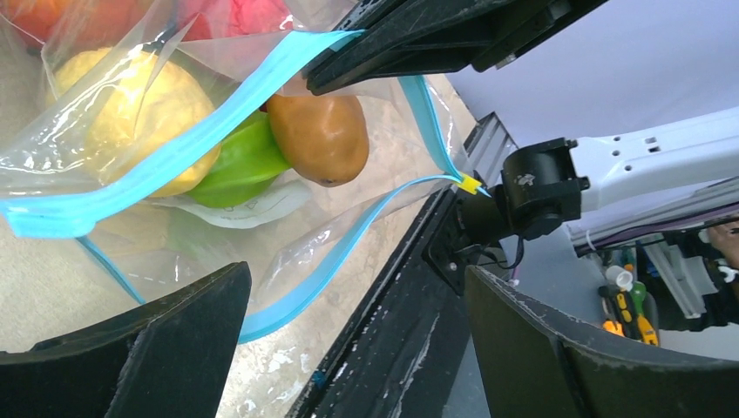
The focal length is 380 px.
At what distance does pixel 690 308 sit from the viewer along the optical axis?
1120mm

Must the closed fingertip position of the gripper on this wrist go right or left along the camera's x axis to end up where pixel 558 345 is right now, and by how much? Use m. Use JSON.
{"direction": "right", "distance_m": 0.044}

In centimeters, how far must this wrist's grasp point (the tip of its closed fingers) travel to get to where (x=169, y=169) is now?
7.6

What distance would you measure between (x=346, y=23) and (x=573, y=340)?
126 mm

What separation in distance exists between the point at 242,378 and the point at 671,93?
67.4cm

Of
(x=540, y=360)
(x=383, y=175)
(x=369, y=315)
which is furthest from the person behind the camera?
(x=383, y=175)

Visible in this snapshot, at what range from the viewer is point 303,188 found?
0.930 feet

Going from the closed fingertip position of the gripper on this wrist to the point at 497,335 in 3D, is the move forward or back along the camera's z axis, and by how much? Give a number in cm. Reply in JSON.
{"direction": "back", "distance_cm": 4.0}

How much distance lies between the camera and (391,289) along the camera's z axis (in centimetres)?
36.3

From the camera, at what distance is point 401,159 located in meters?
0.45

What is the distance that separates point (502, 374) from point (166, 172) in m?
0.11

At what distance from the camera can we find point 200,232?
0.26 metres

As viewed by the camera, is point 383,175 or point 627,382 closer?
point 627,382

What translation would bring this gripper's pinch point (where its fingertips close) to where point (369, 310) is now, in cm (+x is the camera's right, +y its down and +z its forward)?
(0.3, 6.5, 18.9)

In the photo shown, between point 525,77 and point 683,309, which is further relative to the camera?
point 683,309

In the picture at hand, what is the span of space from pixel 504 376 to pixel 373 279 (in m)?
0.26

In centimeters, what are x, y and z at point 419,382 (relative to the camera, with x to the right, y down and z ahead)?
(4.1, 15.5, 33.8)

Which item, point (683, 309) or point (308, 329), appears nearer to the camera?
point (308, 329)

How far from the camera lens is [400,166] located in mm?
446

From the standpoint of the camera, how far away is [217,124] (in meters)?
0.11

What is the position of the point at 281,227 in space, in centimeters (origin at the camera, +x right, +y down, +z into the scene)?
(-7.6, 1.4, 31.0)

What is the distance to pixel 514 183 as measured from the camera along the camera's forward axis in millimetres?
391

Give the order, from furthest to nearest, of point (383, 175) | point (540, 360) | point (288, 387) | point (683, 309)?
point (683, 309), point (383, 175), point (288, 387), point (540, 360)

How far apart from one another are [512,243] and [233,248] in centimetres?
39.4

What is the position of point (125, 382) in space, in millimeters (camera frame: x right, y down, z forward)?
(-49, 34, 73)

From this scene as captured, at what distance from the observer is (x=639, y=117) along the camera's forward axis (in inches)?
23.17

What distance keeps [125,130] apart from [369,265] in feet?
0.77
